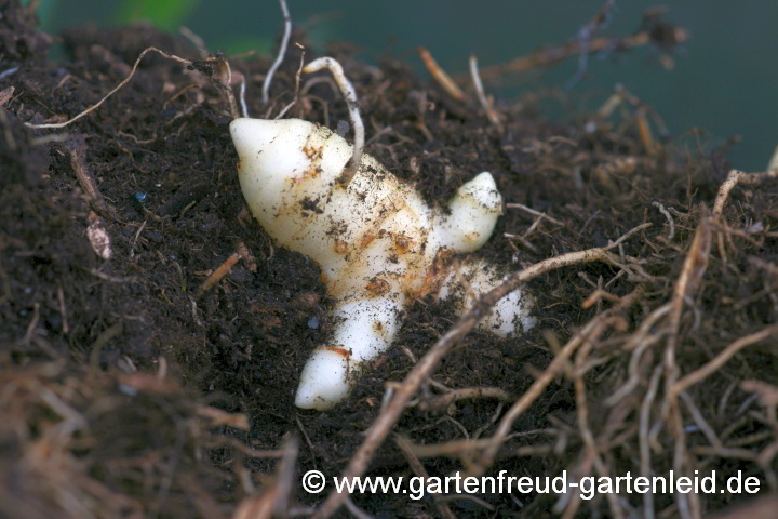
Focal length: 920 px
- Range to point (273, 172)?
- That's 4.8 in.
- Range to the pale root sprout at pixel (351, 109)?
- That's 4.9 in.
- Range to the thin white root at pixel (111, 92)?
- That's 5.0 in.
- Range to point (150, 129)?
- That's 5.5 in.
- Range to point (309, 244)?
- That's 5.1 in.
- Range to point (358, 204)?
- That's 5.0 in.
